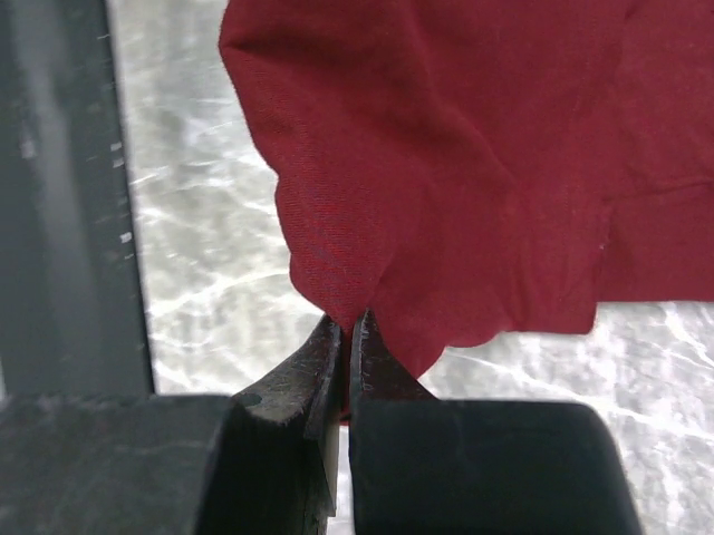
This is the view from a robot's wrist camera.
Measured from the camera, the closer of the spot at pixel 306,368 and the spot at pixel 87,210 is the spot at pixel 306,368.
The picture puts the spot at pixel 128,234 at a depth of 30.7 centimetres.
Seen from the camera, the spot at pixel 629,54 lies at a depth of 24.7 centimetres.
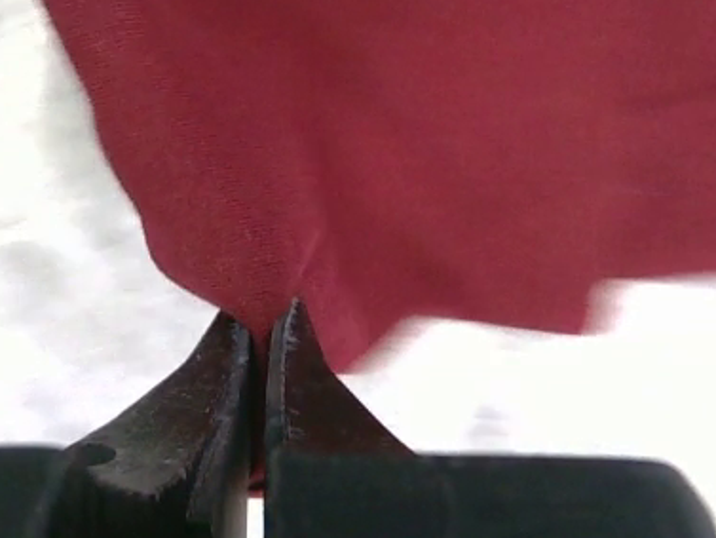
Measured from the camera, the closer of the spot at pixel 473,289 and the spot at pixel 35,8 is the spot at pixel 35,8.
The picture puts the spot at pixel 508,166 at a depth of 26.2 centimetres.
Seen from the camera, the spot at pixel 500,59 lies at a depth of 24.9 centimetres.
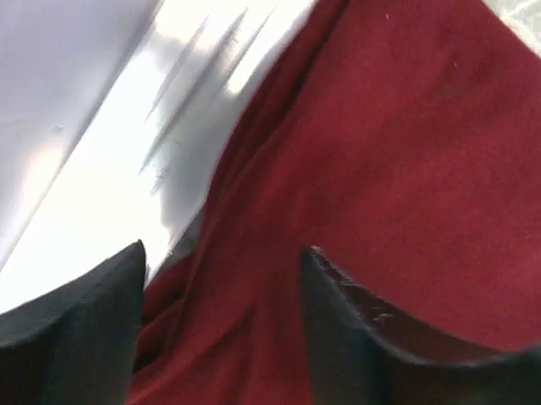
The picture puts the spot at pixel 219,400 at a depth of 19.5 centimetres.
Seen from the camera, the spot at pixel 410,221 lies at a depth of 18.5 centimetres.
